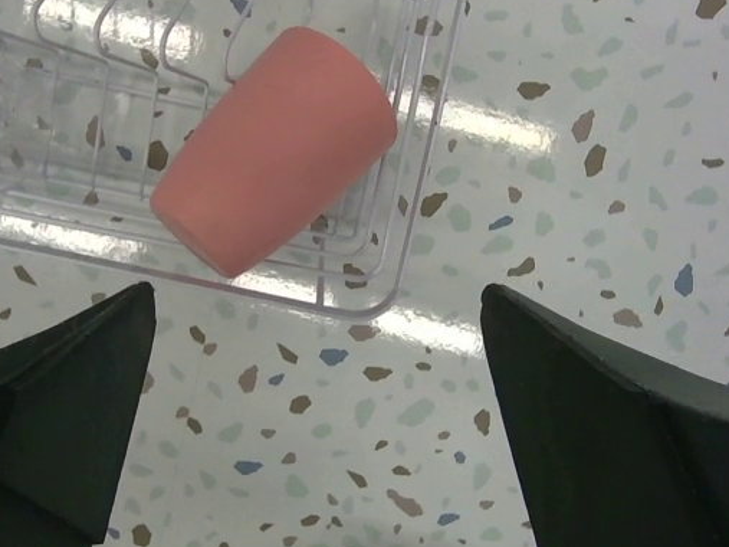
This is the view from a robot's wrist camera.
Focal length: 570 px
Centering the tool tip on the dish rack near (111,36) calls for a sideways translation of 13 centimetres to the left.
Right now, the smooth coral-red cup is 11 centimetres from the gripper tips.
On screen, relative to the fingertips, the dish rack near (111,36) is higher.
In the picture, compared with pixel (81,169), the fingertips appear lower.
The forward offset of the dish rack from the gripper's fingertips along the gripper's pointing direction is 23 centimetres.
